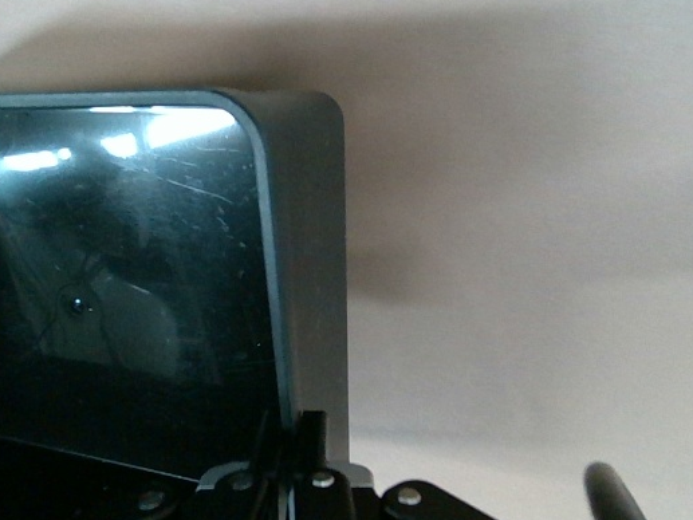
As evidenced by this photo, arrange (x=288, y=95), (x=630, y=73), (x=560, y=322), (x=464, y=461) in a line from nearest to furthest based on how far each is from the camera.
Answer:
(x=288, y=95) < (x=630, y=73) < (x=560, y=322) < (x=464, y=461)

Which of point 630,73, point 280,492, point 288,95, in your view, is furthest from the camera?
point 630,73

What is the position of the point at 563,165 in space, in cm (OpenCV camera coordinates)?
(10.0, -4.4, 24.2)

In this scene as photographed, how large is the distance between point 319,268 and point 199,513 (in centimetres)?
8.7

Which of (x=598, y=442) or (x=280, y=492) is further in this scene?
(x=598, y=442)

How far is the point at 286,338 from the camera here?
0.470ft

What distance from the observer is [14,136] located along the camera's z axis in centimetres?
25.7

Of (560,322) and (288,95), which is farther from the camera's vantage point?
(560,322)

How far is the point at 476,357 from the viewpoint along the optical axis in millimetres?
305

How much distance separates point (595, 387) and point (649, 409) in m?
0.03

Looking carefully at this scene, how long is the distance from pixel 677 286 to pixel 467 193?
108 mm

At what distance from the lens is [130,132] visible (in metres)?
0.24

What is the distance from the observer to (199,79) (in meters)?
0.28

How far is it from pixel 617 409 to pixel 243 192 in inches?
9.18

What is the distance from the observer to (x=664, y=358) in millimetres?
268

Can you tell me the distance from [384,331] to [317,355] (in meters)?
0.15

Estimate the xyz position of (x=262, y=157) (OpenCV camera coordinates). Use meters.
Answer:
(-0.020, -0.025, 0.123)

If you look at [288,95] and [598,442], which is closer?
[288,95]

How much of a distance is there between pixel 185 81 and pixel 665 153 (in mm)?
240

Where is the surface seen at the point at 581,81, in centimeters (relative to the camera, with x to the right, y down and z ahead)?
(10.1, -7.7, 22.4)

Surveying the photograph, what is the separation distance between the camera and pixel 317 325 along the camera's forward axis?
6.84 inches

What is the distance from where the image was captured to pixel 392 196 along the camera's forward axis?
27.6cm

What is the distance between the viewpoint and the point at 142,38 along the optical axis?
0.908 feet
